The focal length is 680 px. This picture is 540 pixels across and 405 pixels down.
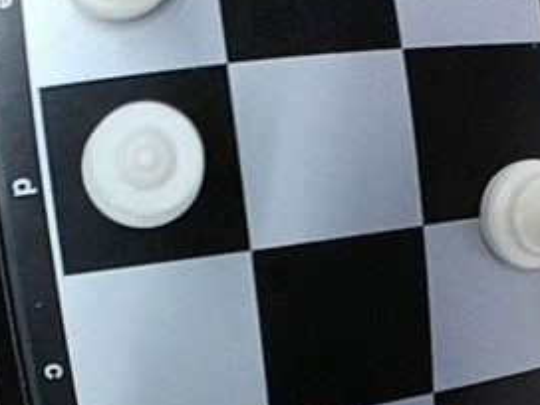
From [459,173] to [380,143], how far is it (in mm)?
16

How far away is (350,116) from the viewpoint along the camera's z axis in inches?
4.59

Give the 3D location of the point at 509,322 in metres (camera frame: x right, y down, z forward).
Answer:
(0.046, 0.023, 0.125)

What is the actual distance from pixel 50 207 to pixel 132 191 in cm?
1.6

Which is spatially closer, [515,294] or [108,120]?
[108,120]

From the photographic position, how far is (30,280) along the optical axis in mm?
107

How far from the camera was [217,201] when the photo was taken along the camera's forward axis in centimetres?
11.3

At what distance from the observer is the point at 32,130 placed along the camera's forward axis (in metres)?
0.106

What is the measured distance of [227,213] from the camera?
4.45 inches

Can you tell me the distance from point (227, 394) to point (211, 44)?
60 mm

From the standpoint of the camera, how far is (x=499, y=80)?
122 mm

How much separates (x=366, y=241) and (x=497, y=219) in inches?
0.95

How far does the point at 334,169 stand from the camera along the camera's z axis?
0.382 feet

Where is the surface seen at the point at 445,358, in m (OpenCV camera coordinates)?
(0.033, 0.029, 0.122)

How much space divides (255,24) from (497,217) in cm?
5.4

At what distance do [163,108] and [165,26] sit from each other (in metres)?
0.015

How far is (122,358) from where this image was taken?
0.111 meters

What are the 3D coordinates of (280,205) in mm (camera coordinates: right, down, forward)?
(2, 1, 115)

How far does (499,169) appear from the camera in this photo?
123 millimetres
